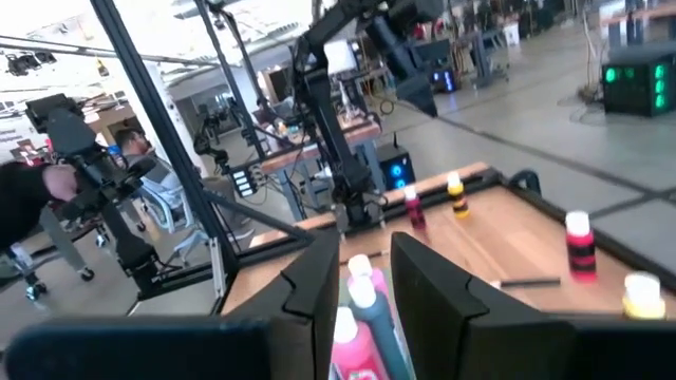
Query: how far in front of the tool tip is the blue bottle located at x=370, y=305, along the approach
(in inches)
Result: 8.7 inches along the approach axis.
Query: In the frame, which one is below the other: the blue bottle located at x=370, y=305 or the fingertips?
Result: In the frame, the blue bottle located at x=370, y=305 is below the fingertips.
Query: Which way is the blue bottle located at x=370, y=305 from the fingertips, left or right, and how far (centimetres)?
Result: From here, 2.8 centimetres to the right.
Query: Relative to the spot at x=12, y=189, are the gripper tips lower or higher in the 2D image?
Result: The gripper tips are lower in the 2D image.
